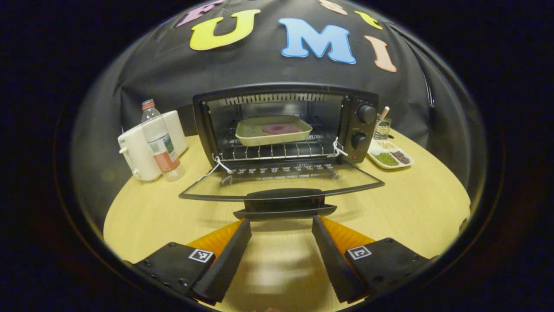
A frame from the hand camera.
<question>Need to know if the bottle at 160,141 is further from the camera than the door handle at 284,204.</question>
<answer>yes</answer>
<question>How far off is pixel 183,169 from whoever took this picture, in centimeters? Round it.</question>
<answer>around 33 centimeters</answer>
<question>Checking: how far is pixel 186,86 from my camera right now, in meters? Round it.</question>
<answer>around 0.42 meters</answer>
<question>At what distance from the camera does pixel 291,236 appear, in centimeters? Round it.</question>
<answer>around 17 centimeters</answer>
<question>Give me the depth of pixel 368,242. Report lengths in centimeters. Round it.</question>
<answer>around 7 centimeters</answer>
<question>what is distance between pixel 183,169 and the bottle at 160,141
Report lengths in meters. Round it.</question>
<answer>around 0.12 meters</answer>
